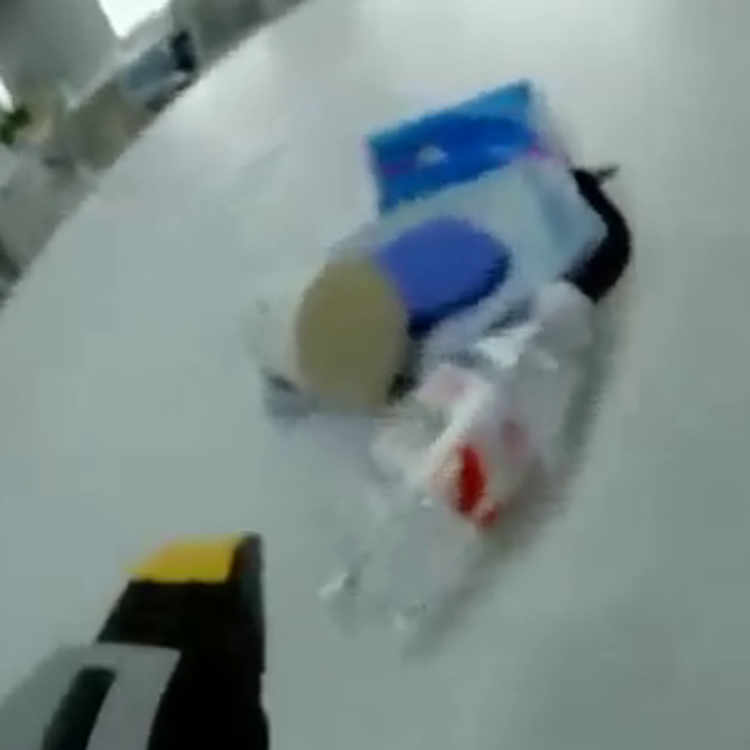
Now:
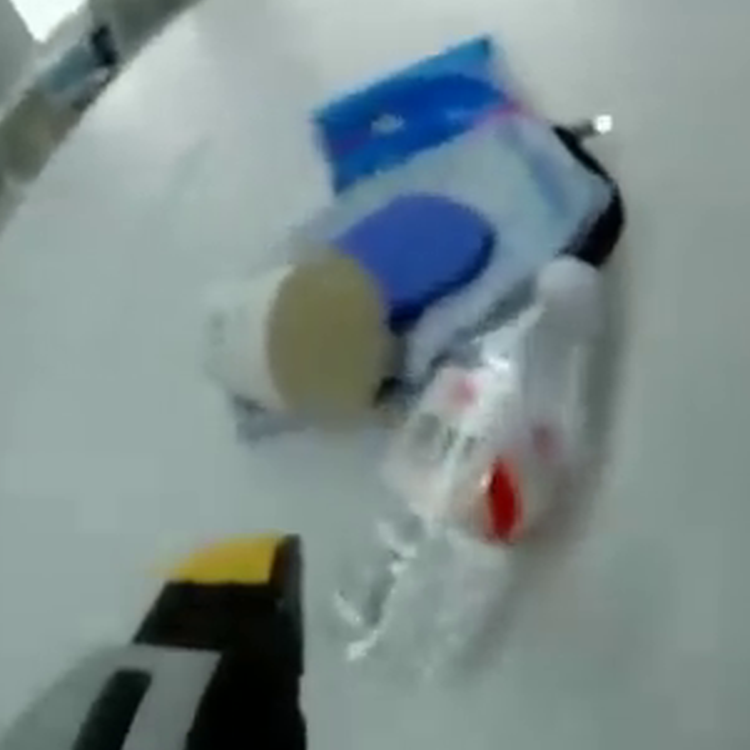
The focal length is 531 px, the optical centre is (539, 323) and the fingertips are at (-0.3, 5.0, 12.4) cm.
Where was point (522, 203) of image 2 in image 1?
[531, 234]
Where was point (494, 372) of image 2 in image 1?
[481, 373]
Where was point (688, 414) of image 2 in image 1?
[662, 428]
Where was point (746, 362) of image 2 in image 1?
[724, 384]
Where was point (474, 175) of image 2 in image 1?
[496, 207]
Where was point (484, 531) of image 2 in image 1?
[452, 506]
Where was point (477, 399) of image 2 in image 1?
[462, 394]
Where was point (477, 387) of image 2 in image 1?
[464, 384]
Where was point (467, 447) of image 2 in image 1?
[447, 432]
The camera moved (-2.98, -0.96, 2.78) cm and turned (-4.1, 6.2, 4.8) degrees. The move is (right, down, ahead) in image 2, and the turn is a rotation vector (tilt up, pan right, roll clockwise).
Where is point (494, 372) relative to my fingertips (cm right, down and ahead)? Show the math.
In image 1: (481, 373)
Lens distortion: small
With the camera's turn undone = (481, 373) rotated by (4.1, -6.2, -4.8) degrees = (425, 343)
Parallax in x = 425 - 494 = -69 px
Pixels from centre = 425 - 539 = -114 px
Depth = (focal length × move right - pixels from centre × move ahead) / parallax = (531 × (-2.98) - (-114) × 2.78) / (-69) = (-1582.38 - (-316.92)) / (-69) = -1265.46 / (-69) = 18.3 cm
Right of the camera = (x - centre x) × depth / focal length = (494 - 539) × 18.3 / 531 = -1.6 cm
Down from the camera = (y - centre y) × depth / focal length = (372 - 323) × 18.3 / 531 = 1.7 cm
From the fingertips = (right, down, depth) - fingertips = (-1.6, 1.7, 18.3) - (-0.3, 5.0, 12.4) = (-1.3, -3.3, 5.9) cm
Between the fingers? no
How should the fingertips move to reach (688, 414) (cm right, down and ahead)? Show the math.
In image 1: (662, 428)
Lens distortion: small
With the camera's turn undone = (662, 428) rotated by (4.1, -6.2, -4.8) degrees = (608, 379)
Parallax in x = 608 - 688 = -80 px
Pixels from centre = 608 - 539 = 69 px
Depth = (focal length × move right - pixels from centre × move ahead) / parallax = (531 × (-2.98) - 69 × 2.78) / (-80) = (-1582.38 - 191.82) / (-80) = -1774.2 / (-80) = 22.2 cm
Right of the camera ≈ 6.5 cm
Down from the camera ≈ 4.0 cm
From the fingertips = (right, down, depth) - fingertips = (6.5, 4.0, 22.2) - (-0.3, 5.0, 12.4) = (6.8, -1.0, 9.8) cm
Between the fingers? no
